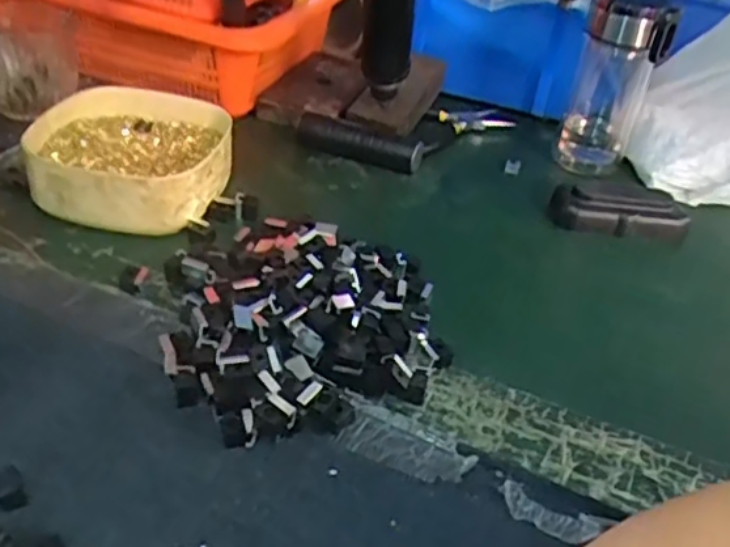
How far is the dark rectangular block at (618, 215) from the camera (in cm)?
60.3
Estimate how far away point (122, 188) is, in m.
0.568
